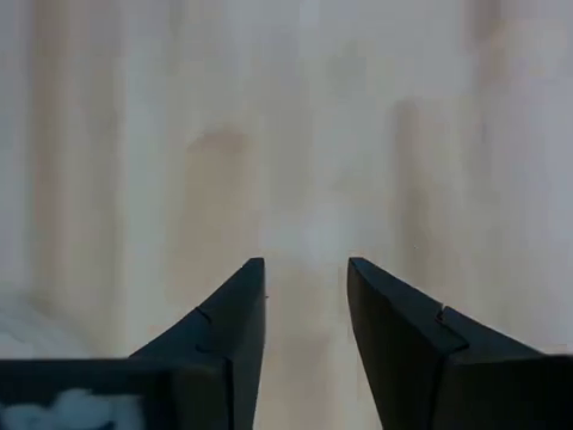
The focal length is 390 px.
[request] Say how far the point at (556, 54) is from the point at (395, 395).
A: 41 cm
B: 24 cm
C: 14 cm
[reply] B
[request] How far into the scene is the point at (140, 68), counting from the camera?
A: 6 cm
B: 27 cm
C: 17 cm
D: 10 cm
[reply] B
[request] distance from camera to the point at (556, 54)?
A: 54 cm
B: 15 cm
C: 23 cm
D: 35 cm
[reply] C
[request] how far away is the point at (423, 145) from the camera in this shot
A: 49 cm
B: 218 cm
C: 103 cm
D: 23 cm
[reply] D
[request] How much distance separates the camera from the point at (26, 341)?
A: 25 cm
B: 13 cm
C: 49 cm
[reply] A
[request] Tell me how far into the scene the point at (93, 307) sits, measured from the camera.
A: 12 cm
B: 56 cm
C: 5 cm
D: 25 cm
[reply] D
